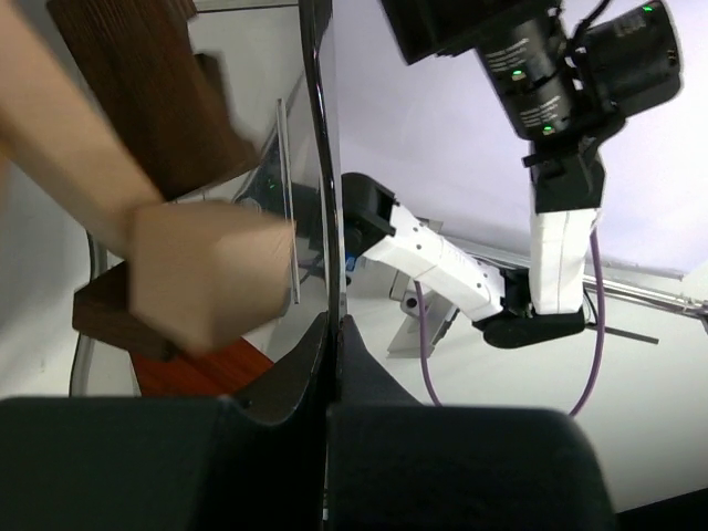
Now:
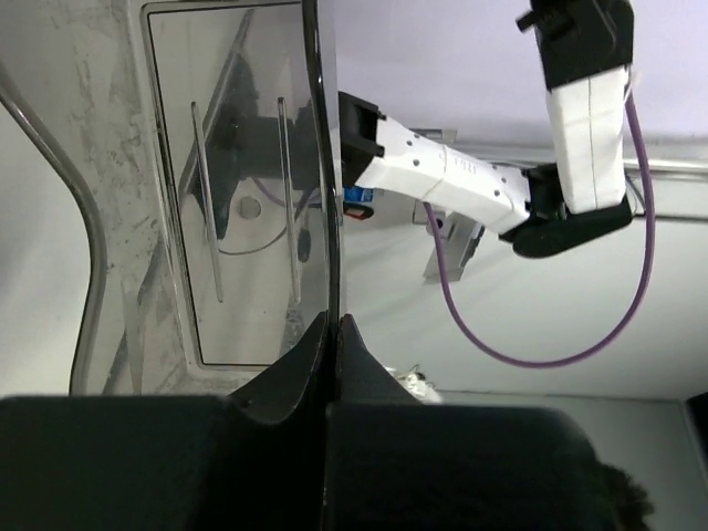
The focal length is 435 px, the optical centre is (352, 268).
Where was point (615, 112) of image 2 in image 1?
[582, 239]
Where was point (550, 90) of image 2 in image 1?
[537, 213]
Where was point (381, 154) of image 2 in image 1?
[392, 234]
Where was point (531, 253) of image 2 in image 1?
[498, 343]
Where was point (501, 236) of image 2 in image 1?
[474, 323]
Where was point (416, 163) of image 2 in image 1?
[418, 247]
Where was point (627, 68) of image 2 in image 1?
[596, 209]
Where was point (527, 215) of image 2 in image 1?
[500, 308]
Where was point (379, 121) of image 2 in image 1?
[394, 206]
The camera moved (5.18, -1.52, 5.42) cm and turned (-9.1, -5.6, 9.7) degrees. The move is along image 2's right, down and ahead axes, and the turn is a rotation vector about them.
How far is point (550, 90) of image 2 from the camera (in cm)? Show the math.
In image 1: (537, 213)
Lens distortion: small
Corrected for the turn = (537, 213) rotated by (9.1, 5.6, -9.7) degrees = (579, 99)
Shift in x = 579 − 550 = 29 px
Pixels from centre = 579 − 352 = 227 px
Depth = (focal length × move right − pixels from centre × move ahead) / shift = (435 × 5.18 − 227 × 5.42) / 29 = (2253.3 − 1230.34) / 29 = 1022.96 / 29 = 35.3 cm
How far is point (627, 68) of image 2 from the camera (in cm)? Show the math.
In image 1: (596, 209)
Lens distortion: small
Corrected for the turn = (596, 209) rotated by (9.1, 5.6, -9.7) degrees = (647, 81)
Shift in x = 647 − 627 = 20 px
Pixels from centre = 647 − 352 = 295 px
Depth = (focal length × move right − pixels from centre × move ahead) / shift = (435 × 5.18 − 295 × 5.42) / 20 = (2253.3 − 1598.9) / 20 = 654.4 / 20 = 32.7 cm
